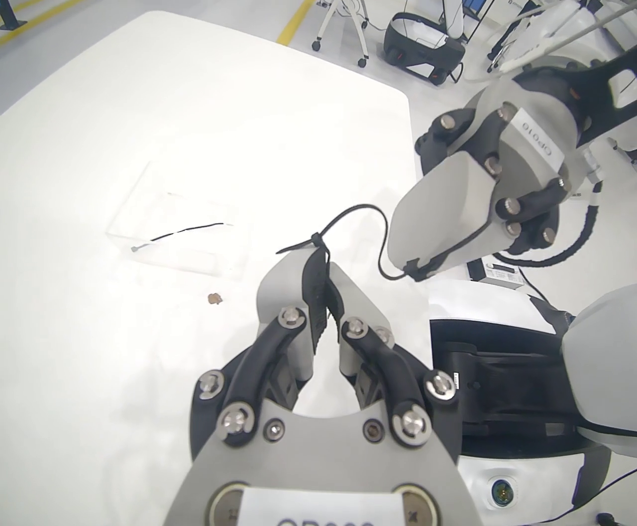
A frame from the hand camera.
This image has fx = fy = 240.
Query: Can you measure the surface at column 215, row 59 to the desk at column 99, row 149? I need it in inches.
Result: 10.9
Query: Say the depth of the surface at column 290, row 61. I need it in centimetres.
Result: 46.3
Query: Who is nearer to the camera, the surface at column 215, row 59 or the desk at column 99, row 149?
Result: desk at column 99, row 149
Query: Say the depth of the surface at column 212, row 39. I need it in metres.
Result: 0.432
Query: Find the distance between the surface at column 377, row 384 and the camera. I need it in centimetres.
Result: 7.6
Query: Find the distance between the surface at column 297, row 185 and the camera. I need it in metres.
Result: 0.327
